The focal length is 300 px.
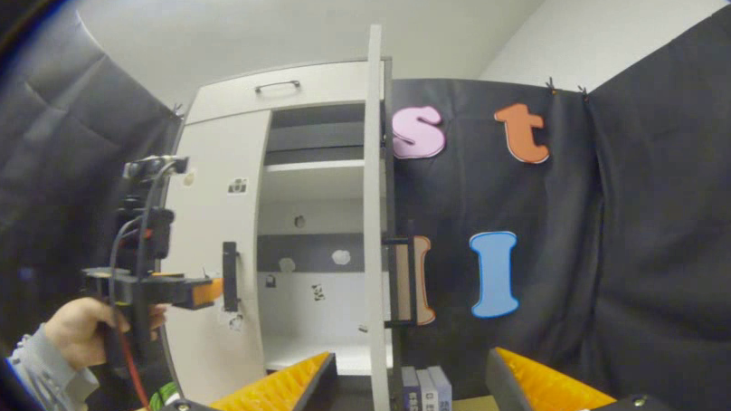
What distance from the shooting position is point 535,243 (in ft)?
2.849

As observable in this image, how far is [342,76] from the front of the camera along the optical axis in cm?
62.8

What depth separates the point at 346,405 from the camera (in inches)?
26.98

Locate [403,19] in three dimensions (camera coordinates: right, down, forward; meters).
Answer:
(0.207, -1.626, 1.776)

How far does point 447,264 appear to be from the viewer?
2.794 ft

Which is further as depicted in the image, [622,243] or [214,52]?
[214,52]

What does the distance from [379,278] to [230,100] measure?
638 mm

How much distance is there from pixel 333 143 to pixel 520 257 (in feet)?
2.415

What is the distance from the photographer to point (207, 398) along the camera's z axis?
0.430 metres

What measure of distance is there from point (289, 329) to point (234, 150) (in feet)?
1.875

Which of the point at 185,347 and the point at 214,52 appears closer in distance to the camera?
the point at 185,347

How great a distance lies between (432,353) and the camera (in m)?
0.785

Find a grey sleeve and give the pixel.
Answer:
[42,381]

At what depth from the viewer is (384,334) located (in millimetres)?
242

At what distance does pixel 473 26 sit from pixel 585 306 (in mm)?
2294

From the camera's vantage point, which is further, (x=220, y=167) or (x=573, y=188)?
(x=573, y=188)

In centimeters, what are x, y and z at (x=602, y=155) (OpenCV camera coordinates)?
(95.2, -27.1, 88.0)

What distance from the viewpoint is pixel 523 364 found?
4.34 inches
